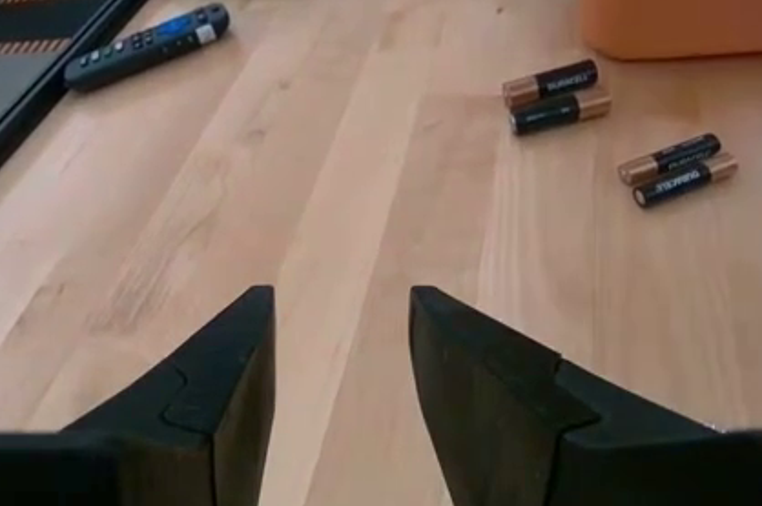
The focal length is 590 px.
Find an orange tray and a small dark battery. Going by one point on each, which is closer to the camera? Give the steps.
Orange tray: at (751, 4), depth: about 28.1 cm
Small dark battery: at (706, 172), depth: about 25.4 cm
Depths: 25.4 < 28.1
Answer: small dark battery
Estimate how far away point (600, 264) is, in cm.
24.6
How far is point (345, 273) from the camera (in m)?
0.281
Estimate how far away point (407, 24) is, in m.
0.417
